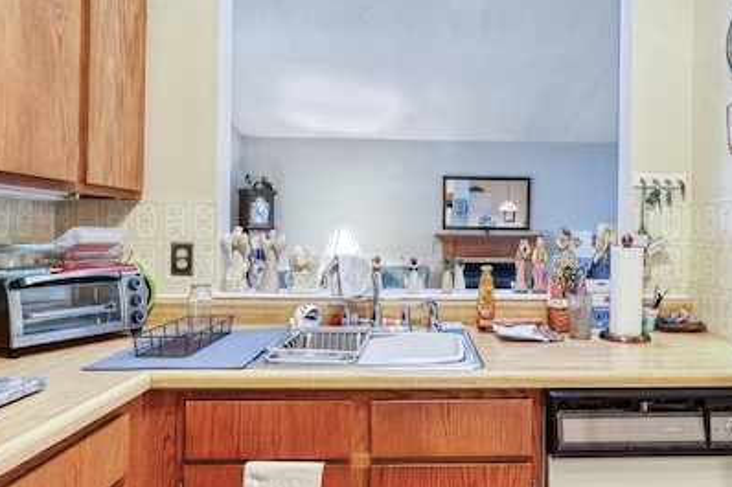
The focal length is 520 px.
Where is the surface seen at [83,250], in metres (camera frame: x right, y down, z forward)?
(-0.84, 0.02, 1.69)

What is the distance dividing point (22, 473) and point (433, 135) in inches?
219

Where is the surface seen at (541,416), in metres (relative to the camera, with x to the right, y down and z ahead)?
(0.43, 0.42, 1.20)

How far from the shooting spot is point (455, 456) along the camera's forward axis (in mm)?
1209

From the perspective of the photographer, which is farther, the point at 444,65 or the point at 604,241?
the point at 444,65

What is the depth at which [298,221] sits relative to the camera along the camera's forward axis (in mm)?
6570

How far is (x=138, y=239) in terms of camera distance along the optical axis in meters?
1.90

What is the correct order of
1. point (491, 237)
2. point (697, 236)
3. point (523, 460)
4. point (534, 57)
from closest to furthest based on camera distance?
point (523, 460) → point (697, 236) → point (534, 57) → point (491, 237)

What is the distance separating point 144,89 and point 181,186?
0.35 meters

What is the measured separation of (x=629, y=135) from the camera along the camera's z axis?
176 cm

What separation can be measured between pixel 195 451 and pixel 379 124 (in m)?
4.95

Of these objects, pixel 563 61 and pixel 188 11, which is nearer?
pixel 188 11

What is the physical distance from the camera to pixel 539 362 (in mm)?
1286

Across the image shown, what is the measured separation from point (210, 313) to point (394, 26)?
298 centimetres

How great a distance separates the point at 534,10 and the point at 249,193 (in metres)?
3.36

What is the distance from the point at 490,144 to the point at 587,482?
5.46 metres

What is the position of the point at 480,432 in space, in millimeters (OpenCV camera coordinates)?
(277, 448, 1204)

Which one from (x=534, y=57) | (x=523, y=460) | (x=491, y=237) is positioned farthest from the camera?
(x=491, y=237)

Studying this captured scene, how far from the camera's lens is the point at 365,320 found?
1.81m

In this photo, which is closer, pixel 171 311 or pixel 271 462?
pixel 271 462

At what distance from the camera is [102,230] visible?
1725 mm

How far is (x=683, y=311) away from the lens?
65.0 inches

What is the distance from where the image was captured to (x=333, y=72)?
4.76 meters
